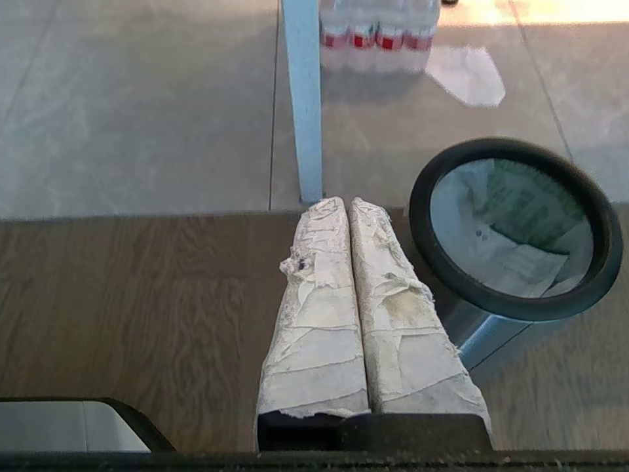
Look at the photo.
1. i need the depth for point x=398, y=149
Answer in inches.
35.7
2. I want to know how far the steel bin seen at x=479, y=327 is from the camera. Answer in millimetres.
437
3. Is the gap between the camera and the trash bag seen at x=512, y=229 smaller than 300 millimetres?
no
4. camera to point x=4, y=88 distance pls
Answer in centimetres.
102.4
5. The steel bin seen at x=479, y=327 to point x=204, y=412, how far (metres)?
0.454
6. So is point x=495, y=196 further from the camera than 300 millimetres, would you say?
yes
